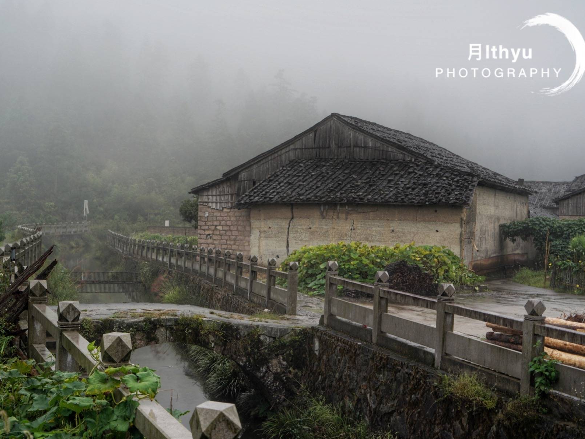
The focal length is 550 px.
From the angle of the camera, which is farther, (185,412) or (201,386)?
(201,386)

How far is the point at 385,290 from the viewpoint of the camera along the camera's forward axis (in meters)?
8.17

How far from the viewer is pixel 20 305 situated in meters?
6.41

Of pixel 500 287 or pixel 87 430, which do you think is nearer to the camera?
pixel 87 430

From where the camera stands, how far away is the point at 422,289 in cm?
1374

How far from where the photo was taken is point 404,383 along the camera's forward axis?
24.3ft

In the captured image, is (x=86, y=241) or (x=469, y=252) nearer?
(x=469, y=252)

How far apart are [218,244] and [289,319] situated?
1314cm

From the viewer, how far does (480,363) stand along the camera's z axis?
6.40m

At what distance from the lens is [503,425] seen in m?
5.77

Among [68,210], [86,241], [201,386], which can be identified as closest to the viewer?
[201,386]

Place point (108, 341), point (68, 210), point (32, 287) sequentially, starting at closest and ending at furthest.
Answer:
point (108, 341) → point (32, 287) → point (68, 210)

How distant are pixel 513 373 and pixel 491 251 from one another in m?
16.8

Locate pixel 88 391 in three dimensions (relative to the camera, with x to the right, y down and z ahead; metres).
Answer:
(-1.18, 1.00, 3.18)

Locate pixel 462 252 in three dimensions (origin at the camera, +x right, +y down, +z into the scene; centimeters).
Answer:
(536, 104, 1766)

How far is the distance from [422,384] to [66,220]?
72893 millimetres

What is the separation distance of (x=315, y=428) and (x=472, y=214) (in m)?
12.1

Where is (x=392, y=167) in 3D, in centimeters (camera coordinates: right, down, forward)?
(366, -190, 2035)

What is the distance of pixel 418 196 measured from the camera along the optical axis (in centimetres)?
1784

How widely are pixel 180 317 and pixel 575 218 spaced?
28.1 metres

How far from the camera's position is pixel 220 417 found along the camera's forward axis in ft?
7.86

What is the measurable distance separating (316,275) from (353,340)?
21.3ft

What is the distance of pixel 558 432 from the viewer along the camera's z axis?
5247 mm
